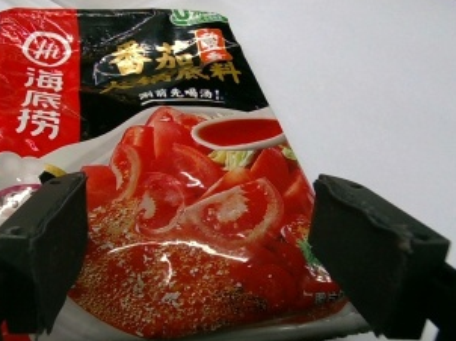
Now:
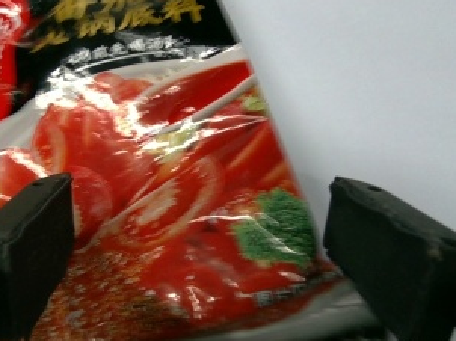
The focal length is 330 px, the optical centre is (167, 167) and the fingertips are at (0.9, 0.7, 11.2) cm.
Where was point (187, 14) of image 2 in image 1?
[230, 76]
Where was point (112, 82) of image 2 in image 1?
[173, 113]
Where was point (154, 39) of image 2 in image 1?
[205, 90]
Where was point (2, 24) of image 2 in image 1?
[52, 48]
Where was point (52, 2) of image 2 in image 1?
[107, 45]
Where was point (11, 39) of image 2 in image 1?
[67, 66]
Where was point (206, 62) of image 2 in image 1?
[247, 113]
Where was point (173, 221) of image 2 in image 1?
[251, 227]
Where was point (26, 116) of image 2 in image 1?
[101, 145]
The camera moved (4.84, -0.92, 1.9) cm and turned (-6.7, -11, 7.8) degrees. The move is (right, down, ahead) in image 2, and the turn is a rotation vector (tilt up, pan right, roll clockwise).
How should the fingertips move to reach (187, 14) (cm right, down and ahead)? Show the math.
Match in image 1: (230, 76)
Lens distortion: small
With the camera's turn undone = (230, 76) rotated by (6.7, 11, -7.8) degrees = (286, 13)
Parallax in x = 286 - 187 = 99 px
Pixels from centre = 286 - 167 = 119 px
Depth = (focal length · move right - pixels from centre · move ahead) / parallax = (330 · 4.84 - 119 · 1.9) / 99 = (1597.2 - 226.1) / 99 = 1371.1 / 99 = 13.8 cm
Right of the camera = (x - centre x) · depth / focal length = (187 - 167) · 13.8 / 330 = 0.8 cm
Down from the camera = (y - centre y) · depth / focal length = (14 - 167) · 13.8 / 330 = -6.4 cm
Offset = (right, down, depth) - fingertips = (0.8, -6.4, 13.8) - (0.9, 0.7, 11.2) = (-0.1, -7.1, 2.6) cm
Between the fingers? no
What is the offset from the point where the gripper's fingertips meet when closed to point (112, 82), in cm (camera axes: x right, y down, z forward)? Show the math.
Match in image 1: (173, 113)
Lens distortion: small
With the camera's turn undone = (173, 113) rotated by (6.7, 11, -7.8) degrees = (228, 66)
Parallax in x = 228 - 112 = 116 px
Pixels from centre = 228 - 167 = 61 px
Depth = (focal length · move right - pixels from centre · move ahead) / parallax = (330 · 4.84 - 61 · 1.9) / 116 = (1597.2 - 115.9) / 116 = 1481.3 / 116 = 12.8 cm
Right of the camera = (x - centre x) · depth / focal length = (112 - 167) · 12.8 / 330 = -2.1 cm
Down from the camera = (y - centre y) · depth / focal length = (82 - 167) · 12.8 / 330 = -3.3 cm
Offset = (right, down, depth) - fingertips = (-2.1, -3.3, 12.8) - (0.9, 0.7, 11.2) = (-3.0, -4.0, 1.6) cm
Between the fingers? no
